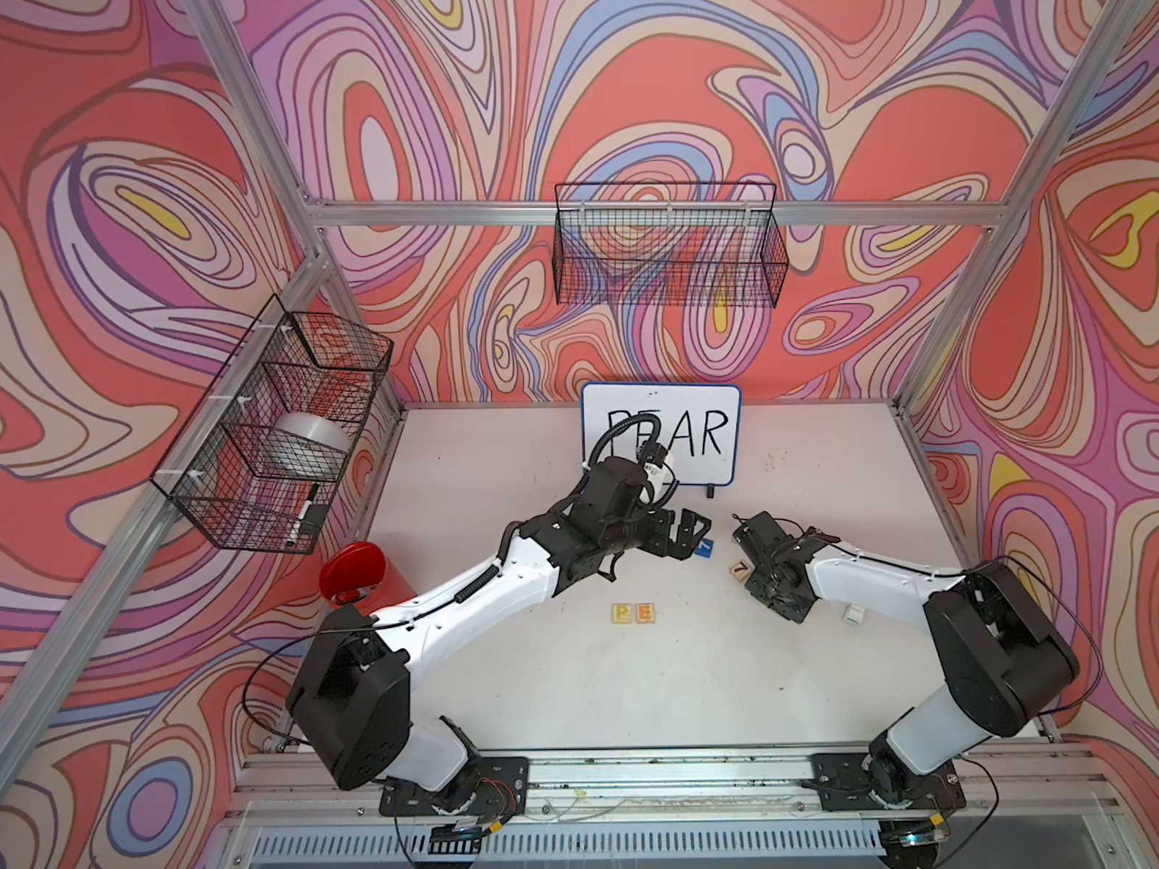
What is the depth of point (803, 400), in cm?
127.1
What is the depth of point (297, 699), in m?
0.450
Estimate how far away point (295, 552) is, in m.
0.702
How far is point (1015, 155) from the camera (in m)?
0.853
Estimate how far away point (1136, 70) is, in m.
0.703
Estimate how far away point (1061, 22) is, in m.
0.735
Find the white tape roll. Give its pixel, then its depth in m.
(303, 442), 0.706 m
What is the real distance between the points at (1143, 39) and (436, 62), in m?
0.949
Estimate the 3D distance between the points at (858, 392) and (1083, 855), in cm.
88.2
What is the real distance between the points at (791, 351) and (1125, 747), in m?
0.827
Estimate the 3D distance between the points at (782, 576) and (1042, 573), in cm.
50.2
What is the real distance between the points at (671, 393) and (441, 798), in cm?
70.0
